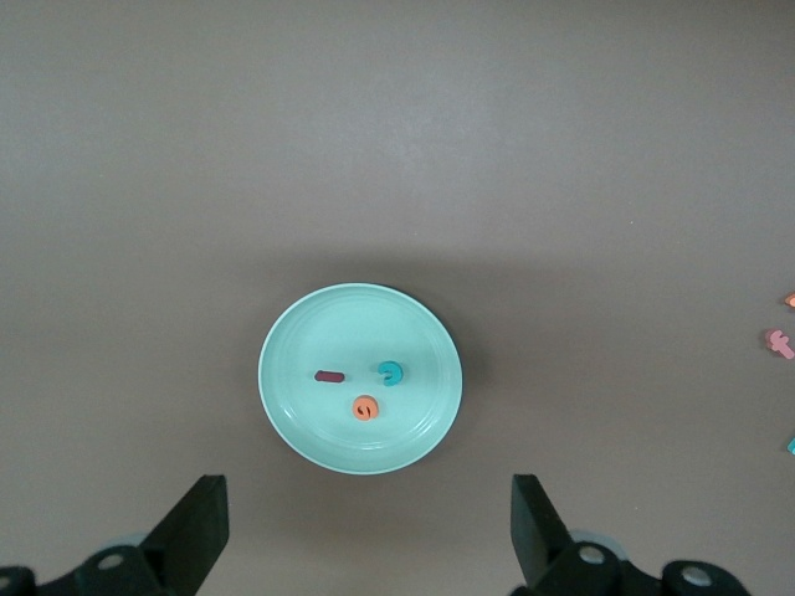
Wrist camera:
| the green plate physical width | 19.6 centimetres |
